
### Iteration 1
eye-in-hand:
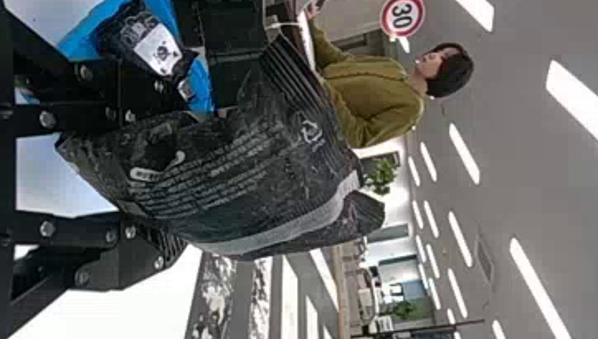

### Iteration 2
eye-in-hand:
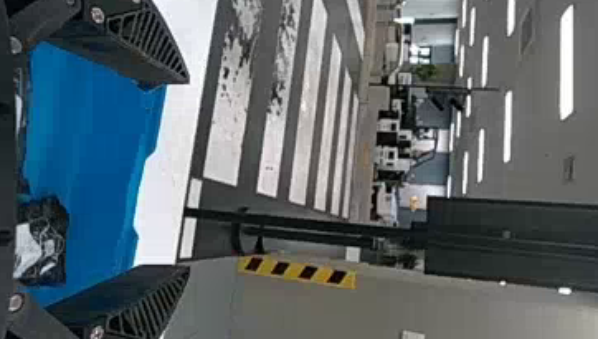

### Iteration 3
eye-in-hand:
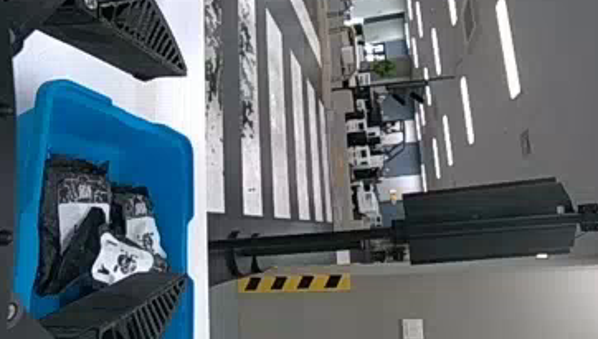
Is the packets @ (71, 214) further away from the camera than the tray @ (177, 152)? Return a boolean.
False
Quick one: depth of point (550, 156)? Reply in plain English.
Looking through the camera, point (550, 156) is about 11.4 feet away.
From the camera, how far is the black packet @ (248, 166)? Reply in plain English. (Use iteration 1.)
In camera coordinates, the black packet @ (248, 166) has a depth of 0.4 feet.
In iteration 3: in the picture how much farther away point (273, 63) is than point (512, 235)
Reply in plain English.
Relative to point (512, 235), point (273, 63) is further back by 7.7 feet.
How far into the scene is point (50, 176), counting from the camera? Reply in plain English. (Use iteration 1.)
Point (50, 176) has a depth from the camera of 1.2 feet.
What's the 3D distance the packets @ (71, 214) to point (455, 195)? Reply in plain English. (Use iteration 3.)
A string stretched from the packets @ (71, 214) to point (455, 195) would measure 5.3 feet.
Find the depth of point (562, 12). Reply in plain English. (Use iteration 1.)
From the lens, point (562, 12) is about 9.2 feet away.
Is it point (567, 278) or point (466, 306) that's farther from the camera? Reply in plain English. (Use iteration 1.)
Measured from the camera, the farther of point (567, 278) and point (466, 306) is point (466, 306).
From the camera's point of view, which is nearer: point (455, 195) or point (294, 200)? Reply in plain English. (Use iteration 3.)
Between point (455, 195) and point (294, 200), the one that comes first in depth is point (455, 195).
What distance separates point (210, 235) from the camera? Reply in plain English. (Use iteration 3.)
The camera is separated from point (210, 235) by 7.5 feet.
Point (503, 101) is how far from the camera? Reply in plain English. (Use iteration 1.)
Looking through the camera, point (503, 101) is about 13.3 feet away.
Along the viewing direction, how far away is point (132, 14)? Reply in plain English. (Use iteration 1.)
The picture puts point (132, 14) at a depth of 1.4 feet.
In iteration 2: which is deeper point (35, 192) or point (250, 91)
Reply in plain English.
Comparing how far point (35, 192) and point (250, 91) are from the camera, the farther is point (250, 91).
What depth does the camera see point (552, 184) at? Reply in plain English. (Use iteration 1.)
Seen from the camera, point (552, 184) lies at a depth of 10.8 feet.
